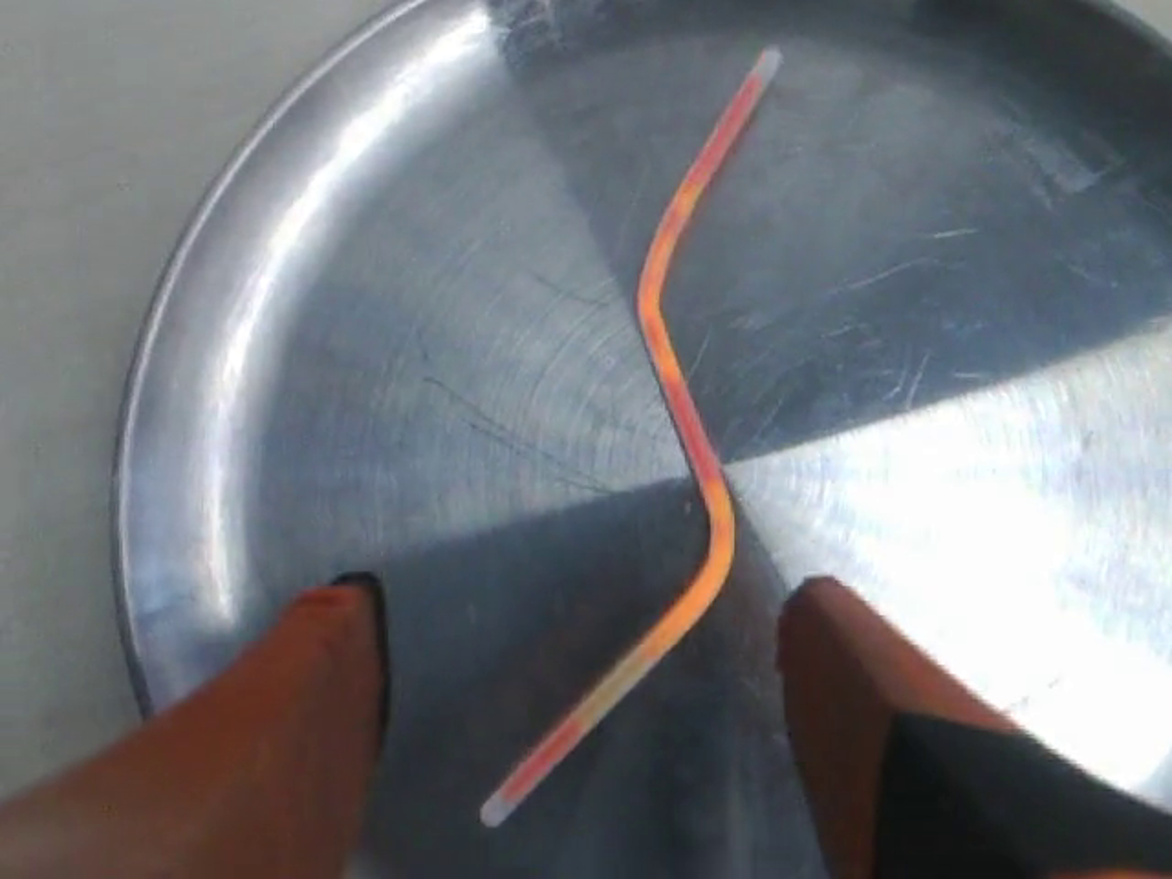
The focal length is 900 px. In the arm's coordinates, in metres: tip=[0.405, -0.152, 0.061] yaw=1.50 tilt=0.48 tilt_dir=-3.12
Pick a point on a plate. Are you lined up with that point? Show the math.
Plate: pixel (392, 379)
Where the gripper would land: (606, 588)
Error right in the image ≈ -0.048 m
Error up in the image ≈ 0.046 m
Image right, in the arm's axes = (cos(yaw), sin(yaw)) = (cos(1.50), sin(1.50)) = (0.071, 0.997)
Image up, in the arm's axes = (-sin(yaw), cos(yaw)) = (-0.997, 0.071)
Move = error right × image right + error up × image up = -0.048 × (0.071, 0.997) + 0.046 × (-0.997, 0.071) = (-0.049, -0.045) m
Goal = tip + move = (0.405, -0.152) + (-0.049, -0.045) = (0.356, -0.197) m
Distance to move = √((-0.049)² + (-0.045)²) = 0.067 m
Lined up (within 0.02 m)? 0.067 ≥ 0.02, so no
